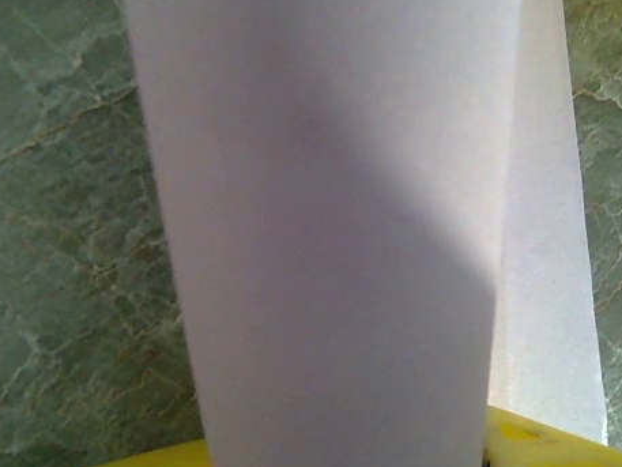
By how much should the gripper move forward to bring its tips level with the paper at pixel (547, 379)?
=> Roughly 1.4 cm.
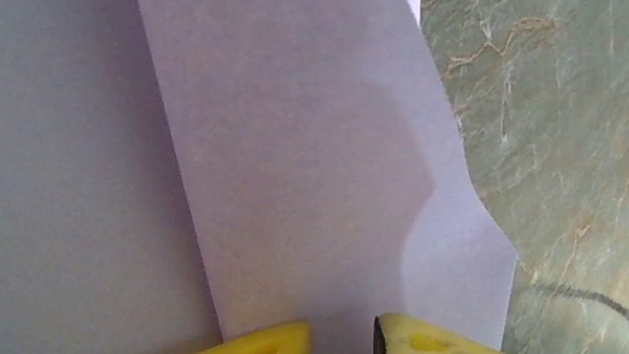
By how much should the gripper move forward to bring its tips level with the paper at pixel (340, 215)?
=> Roughly 0.8 cm.
